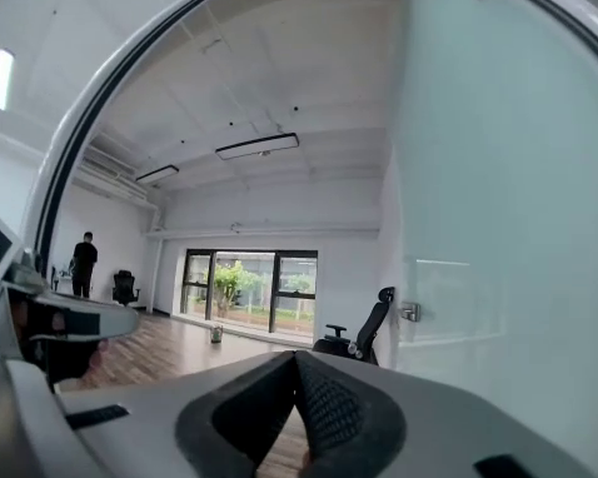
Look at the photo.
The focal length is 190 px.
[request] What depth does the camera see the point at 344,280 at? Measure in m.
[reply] 3.12 m.
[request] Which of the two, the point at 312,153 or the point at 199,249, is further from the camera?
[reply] The point at 199,249.
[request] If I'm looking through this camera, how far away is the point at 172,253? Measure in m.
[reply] 4.42 m.
